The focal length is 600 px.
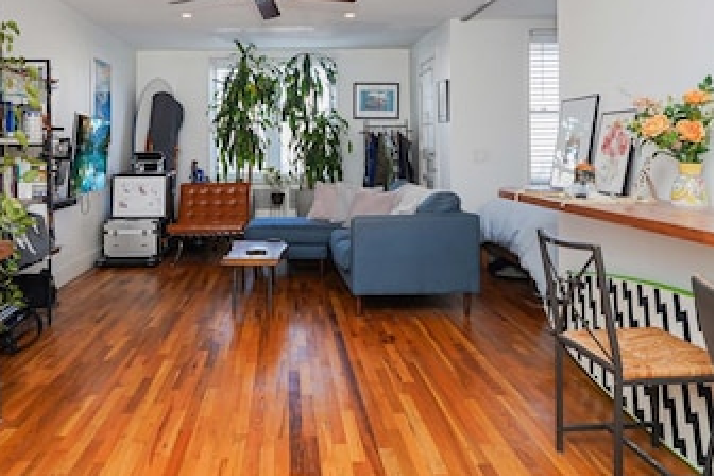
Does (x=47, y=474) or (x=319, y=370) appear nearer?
(x=47, y=474)

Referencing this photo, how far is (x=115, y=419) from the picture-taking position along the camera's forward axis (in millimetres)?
2768

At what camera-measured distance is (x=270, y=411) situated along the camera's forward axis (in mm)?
2913

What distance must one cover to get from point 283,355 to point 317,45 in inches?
187

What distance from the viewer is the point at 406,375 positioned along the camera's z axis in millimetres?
3406

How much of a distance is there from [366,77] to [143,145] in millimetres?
2983

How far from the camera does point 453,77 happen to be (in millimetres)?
5960

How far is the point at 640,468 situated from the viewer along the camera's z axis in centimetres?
257

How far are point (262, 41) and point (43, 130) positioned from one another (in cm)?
356

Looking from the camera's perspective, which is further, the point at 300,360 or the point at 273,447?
the point at 300,360

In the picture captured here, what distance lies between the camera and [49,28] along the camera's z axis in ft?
14.9

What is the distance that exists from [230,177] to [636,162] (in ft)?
17.9

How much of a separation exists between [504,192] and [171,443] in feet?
6.63

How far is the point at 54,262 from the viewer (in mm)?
4986

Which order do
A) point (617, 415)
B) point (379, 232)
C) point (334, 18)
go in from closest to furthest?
point (617, 415) < point (379, 232) < point (334, 18)

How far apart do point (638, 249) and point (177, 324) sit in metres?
2.89

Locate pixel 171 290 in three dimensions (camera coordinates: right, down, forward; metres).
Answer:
(-1.62, 0.43, 5.18)

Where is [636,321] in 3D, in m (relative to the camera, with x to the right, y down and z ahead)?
(1.19, 0.34, 2.83)

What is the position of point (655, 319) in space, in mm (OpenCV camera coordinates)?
(1209, 312, 2691)

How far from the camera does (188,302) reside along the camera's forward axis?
4783mm

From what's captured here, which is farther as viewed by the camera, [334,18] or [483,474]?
[334,18]

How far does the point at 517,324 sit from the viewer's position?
441 centimetres

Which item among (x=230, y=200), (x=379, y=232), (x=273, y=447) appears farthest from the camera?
(x=230, y=200)
